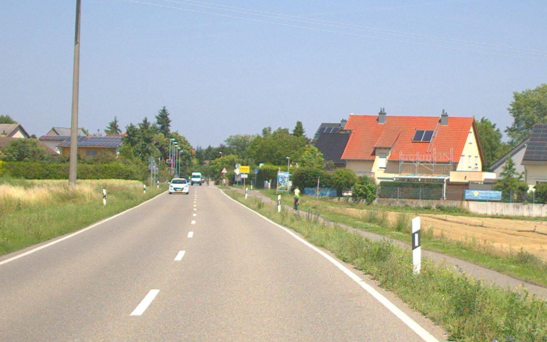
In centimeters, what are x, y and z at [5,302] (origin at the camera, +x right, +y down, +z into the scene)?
(-321, 156, 1895)

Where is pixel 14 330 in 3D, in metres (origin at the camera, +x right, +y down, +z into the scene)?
(-2.56, 1.57, 15.66)

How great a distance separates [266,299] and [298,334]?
14.2ft

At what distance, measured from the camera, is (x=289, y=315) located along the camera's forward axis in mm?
17794

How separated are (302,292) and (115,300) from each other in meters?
3.18

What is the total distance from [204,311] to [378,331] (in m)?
2.87

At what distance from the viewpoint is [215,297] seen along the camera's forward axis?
20507 mm

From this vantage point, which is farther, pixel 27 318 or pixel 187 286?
pixel 187 286

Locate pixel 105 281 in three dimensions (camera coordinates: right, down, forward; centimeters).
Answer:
(-247, 160, 2313)

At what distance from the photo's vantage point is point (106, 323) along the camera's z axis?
54.7 ft

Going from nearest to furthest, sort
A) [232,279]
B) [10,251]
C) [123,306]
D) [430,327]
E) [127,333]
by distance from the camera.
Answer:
[127,333] → [430,327] → [123,306] → [232,279] → [10,251]

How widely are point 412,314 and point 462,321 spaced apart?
1.53 metres

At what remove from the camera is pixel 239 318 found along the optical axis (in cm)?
1751

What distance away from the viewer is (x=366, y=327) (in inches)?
656

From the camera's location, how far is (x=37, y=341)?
1467 cm

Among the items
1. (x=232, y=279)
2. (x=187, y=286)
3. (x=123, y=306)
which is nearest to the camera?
(x=123, y=306)

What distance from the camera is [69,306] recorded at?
739 inches

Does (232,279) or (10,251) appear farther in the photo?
(10,251)

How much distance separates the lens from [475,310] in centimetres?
1665

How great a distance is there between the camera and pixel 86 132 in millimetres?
79666

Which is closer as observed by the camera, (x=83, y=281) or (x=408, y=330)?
(x=408, y=330)

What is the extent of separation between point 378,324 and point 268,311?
1929mm

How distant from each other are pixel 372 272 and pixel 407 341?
11.4 m
